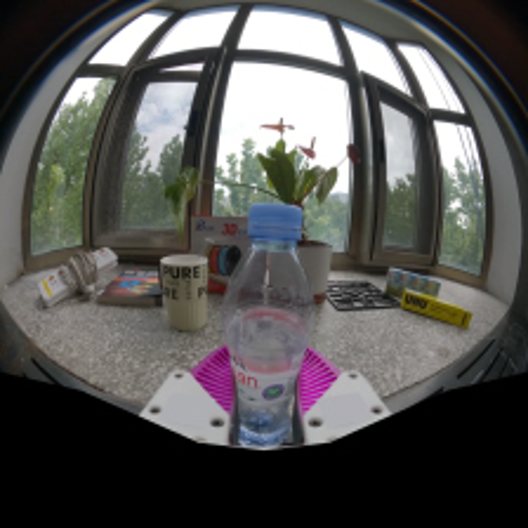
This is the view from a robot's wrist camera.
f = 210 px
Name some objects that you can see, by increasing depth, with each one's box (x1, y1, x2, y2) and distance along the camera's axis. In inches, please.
white power strip: [302, 372, 391, 446], 2.8 in
white mug: [160, 255, 207, 330], 12.9 in
potted plant: [165, 118, 361, 302], 18.0 in
book: [97, 269, 163, 306], 18.3 in
red and white box: [191, 217, 250, 292], 20.9 in
black plastic grid: [325, 280, 401, 311], 23.0 in

